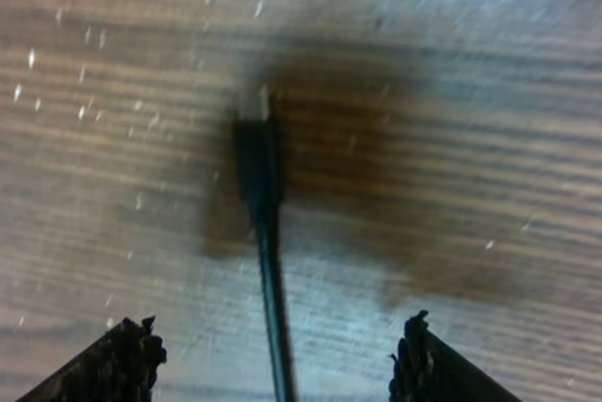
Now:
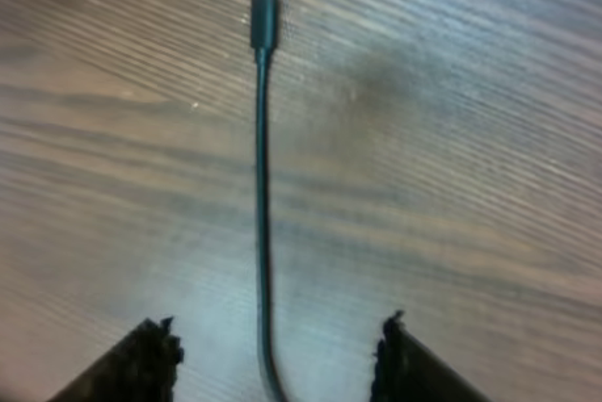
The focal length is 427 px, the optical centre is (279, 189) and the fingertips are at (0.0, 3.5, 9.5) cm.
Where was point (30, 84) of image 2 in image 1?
out of view
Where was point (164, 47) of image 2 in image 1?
[48, 259]
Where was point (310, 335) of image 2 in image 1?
out of view
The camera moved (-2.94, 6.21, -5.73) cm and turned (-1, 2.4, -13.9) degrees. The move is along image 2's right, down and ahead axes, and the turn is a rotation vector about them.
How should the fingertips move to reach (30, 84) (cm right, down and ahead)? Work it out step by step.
In image 1: out of view, so can't triangulate
Depth ≈ 20.2 cm
Right of the camera = (x − centre x) × depth / focal length = (30 − 279) × 20.2 / 427 = -11.8 cm
Down from the camera = (y − centre y) × depth / focal length = (84 − 189) × 20.2 / 427 = -5.0 cm
From the fingertips = (right, down, depth) − fingertips = (-11.8, -5.0, 20.2) − (0.0, 3.5, 9.5) = (-11.8, -8.5, 10.7) cm
Between the fingers? no
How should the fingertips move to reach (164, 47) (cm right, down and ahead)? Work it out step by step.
In image 1: (48, 259)
Lens distortion: small
Corrected for the turn = (48, 259) rotated by (1, -2.4, 13.9) degrees = (15, 192)
Parallax in x = 15 − 164 = -149 px
Pixels from centre = 15 − 279 = -264 px
Depth = (focal length × move right − pixels from centre × move ahead) / parallax = (427 × (-2.94) − (-264) × (-5.73)) / (-149) = (-1255.38 − 1512.72) / (-149) = -2768.1 / (-149) = 18.6 cm
Right of the camera = (x − centre x) × depth / focal length = (164 − 279) × 18.6 / 427 = -5.0 cm
Down from the camera = (y − centre y) × depth / focal length = (47 − 189) × 18.6 / 427 = -6.2 cm
From the fingertips = (right, down, depth) − fingertips = (-5.0, -6.2, 18.6) − (0.0, 3.5, 9.5) = (-5.0, -9.7, 9.1) cm
Between the fingers? no
